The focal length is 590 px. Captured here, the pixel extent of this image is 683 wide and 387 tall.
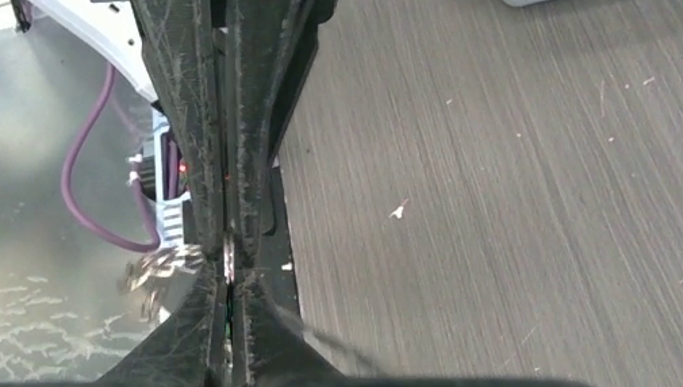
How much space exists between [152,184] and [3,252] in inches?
6.90

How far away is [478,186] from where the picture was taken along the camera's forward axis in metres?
0.54

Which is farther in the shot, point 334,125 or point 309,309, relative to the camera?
point 334,125

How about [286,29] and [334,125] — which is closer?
[286,29]

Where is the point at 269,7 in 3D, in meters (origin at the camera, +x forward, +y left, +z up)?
(0.127, 0.016, 0.040)

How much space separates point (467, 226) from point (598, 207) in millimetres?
104

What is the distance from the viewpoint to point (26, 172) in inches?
23.62

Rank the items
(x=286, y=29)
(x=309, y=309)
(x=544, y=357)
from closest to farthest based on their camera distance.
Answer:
1. (x=286, y=29)
2. (x=544, y=357)
3. (x=309, y=309)

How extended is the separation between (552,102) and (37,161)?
0.53 m

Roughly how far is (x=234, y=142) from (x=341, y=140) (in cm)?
44.1

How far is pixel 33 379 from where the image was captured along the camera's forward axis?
50.1cm

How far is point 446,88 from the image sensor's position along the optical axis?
586mm

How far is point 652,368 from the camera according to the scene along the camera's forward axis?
46.6 cm

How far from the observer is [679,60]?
1.874 ft

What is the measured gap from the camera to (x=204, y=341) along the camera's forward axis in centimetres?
9.1

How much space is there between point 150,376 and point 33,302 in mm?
542

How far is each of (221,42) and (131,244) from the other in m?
0.46

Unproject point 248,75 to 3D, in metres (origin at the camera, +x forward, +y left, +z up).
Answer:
(0.130, 0.021, 0.026)

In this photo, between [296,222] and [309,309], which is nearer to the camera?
[309,309]

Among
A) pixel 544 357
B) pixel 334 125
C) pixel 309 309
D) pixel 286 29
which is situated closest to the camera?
pixel 286 29

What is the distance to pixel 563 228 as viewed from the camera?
517 millimetres

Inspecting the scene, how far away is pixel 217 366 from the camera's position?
3.27 inches

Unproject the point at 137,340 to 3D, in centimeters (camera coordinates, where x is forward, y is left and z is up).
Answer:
(50.8, 18.6, -13.4)
